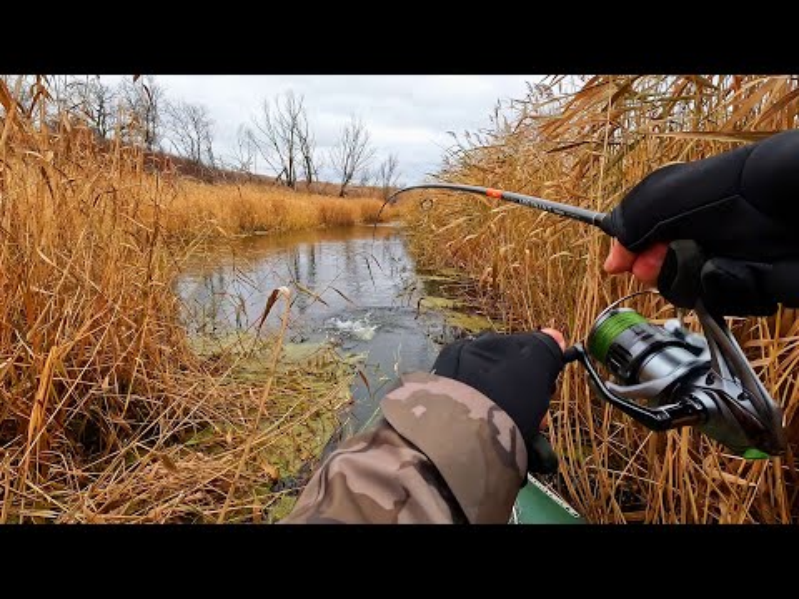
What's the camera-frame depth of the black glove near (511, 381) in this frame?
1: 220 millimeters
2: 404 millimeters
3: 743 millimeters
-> 2
